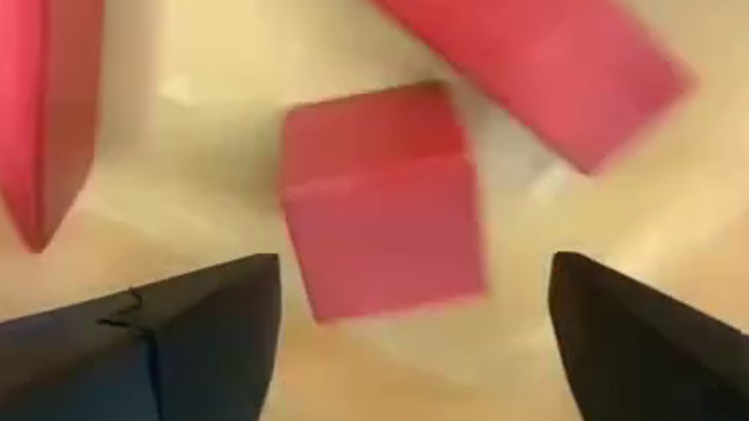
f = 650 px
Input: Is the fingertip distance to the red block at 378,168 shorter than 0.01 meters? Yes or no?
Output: No
